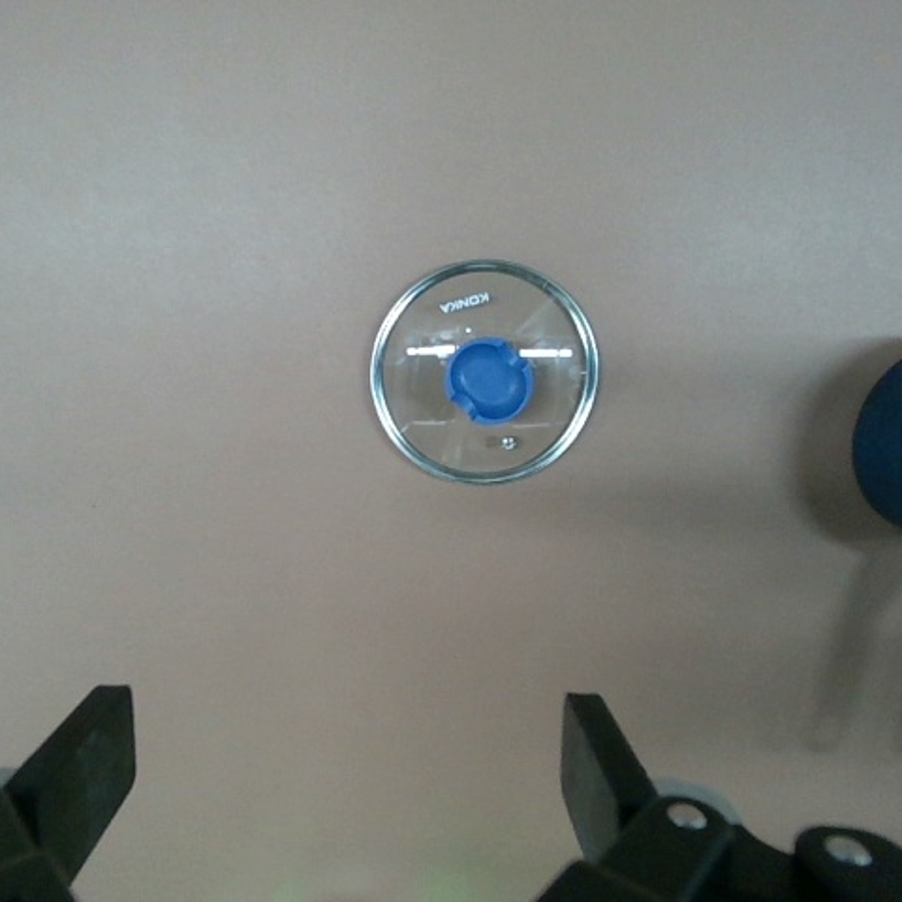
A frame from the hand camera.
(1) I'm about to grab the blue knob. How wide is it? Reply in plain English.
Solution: 0.059 meters wide.
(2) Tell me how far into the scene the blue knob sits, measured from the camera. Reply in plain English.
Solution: Close to 0.507 meters.
